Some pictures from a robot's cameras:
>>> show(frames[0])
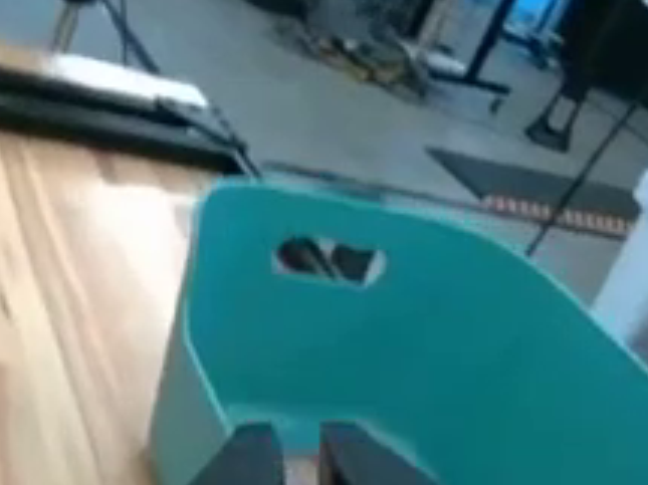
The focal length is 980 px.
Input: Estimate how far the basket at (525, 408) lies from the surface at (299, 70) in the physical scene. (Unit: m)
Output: 3.68 m
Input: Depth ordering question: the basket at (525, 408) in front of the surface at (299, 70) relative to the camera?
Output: yes
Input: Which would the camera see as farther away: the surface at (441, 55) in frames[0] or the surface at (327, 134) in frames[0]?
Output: the surface at (441, 55) in frames[0]
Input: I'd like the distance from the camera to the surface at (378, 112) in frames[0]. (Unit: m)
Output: 3.99 m
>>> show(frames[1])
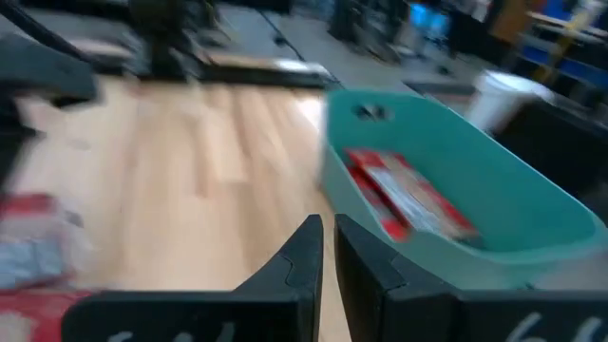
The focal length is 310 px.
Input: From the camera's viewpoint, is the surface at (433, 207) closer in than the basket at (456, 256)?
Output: no
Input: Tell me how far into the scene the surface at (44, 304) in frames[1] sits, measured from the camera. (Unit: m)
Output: 0.21 m
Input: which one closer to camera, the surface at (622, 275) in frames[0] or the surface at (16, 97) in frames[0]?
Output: the surface at (16, 97) in frames[0]
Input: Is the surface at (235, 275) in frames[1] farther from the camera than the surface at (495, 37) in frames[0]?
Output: no
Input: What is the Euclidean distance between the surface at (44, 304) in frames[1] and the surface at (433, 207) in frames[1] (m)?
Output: 0.38 m
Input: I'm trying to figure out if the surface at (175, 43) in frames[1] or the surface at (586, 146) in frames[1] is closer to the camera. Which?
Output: the surface at (175, 43) in frames[1]
